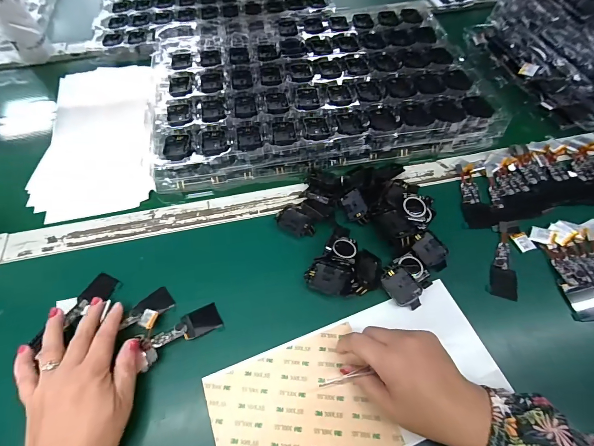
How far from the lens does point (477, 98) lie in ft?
1.472

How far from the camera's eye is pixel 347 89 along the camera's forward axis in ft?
1.537

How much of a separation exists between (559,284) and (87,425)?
49.0 cm

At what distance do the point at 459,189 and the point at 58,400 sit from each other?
491mm

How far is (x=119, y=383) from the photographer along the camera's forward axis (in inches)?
11.11

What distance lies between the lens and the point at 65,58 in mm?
609

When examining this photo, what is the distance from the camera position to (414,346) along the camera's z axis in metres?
0.271

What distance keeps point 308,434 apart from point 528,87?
2.092ft

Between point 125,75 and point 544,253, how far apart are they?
69.5cm

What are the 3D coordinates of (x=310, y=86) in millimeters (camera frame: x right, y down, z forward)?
(20, -208, 472)

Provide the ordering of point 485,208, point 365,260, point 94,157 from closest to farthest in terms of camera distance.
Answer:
point 365,260 < point 485,208 < point 94,157

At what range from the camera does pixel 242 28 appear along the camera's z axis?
582 millimetres

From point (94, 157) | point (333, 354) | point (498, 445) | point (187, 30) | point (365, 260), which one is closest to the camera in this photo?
point (498, 445)

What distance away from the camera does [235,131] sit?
0.422m

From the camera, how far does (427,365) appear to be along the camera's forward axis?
26.1 cm

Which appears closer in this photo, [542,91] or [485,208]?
[485,208]

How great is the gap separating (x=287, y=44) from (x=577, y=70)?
45.4cm

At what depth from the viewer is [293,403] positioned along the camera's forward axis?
299 millimetres

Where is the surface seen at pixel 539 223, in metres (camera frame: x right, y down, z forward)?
(0.310, 0.000, 0.396)

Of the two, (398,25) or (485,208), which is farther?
(398,25)

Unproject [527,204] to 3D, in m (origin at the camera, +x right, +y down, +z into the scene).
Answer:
(0.306, -0.025, 0.410)

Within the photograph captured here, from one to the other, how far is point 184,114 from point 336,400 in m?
0.407
